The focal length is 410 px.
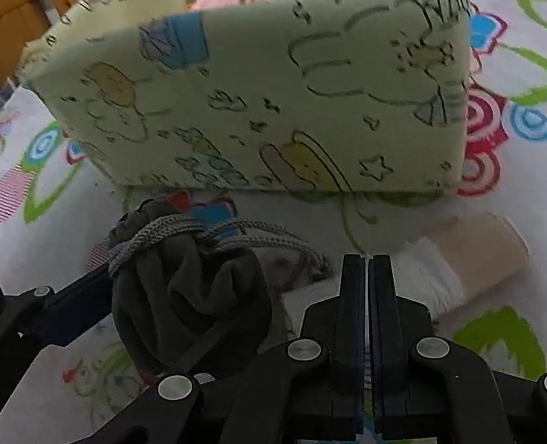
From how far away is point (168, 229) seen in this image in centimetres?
14.0

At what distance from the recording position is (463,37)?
0.333 feet

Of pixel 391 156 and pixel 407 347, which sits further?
pixel 391 156

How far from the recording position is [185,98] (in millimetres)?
152

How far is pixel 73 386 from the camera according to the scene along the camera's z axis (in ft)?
0.571

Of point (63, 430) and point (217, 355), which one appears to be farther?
point (63, 430)

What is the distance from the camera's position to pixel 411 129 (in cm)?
13.6

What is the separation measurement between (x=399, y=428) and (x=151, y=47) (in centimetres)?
13.5

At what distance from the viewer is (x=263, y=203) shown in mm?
198

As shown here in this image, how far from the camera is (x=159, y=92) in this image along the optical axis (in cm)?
15.2

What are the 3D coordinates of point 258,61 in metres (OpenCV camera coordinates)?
(-0.006, -0.052, 0.128)

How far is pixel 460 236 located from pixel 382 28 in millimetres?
85

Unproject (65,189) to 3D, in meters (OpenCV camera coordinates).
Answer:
(-0.146, -0.017, 0.258)

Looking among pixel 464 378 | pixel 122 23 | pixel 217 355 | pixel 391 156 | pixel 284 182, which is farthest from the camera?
pixel 122 23

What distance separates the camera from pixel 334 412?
2.78 inches

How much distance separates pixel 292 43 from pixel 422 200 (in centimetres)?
9.4

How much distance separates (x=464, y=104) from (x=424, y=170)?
3.6 centimetres
